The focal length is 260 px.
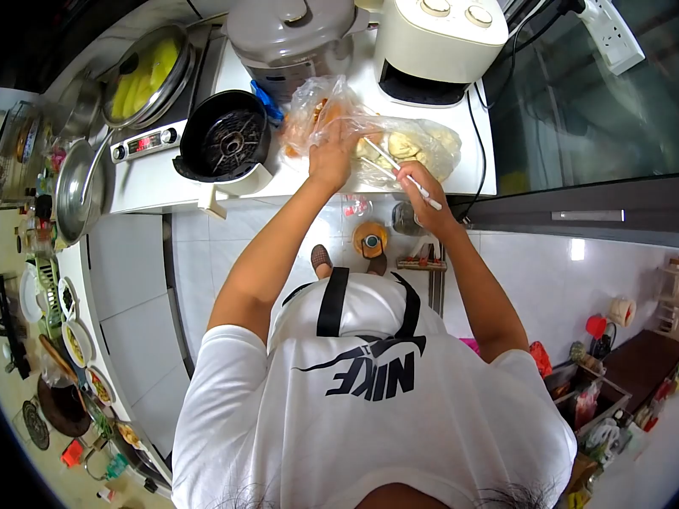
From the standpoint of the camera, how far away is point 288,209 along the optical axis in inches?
15.23

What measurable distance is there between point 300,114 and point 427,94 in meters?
0.317

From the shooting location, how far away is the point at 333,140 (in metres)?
0.455

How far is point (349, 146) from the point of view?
45.9cm

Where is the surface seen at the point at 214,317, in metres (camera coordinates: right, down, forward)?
(-0.162, 0.082, 0.302)

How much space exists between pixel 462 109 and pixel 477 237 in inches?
40.04

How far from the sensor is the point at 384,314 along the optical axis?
361 mm

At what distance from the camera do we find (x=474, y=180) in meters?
0.580

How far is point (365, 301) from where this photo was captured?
378mm

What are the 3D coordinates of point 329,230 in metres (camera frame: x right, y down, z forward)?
(-0.055, -0.125, 1.375)

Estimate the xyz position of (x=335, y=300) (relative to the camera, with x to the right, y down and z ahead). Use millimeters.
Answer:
(-6, 68, 386)

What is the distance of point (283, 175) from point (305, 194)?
23.2 cm

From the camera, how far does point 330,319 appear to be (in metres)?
0.356

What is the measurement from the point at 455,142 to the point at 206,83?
0.685 m

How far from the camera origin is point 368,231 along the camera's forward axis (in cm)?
116.0

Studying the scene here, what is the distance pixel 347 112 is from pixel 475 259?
391 millimetres

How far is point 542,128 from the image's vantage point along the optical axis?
53.8 centimetres
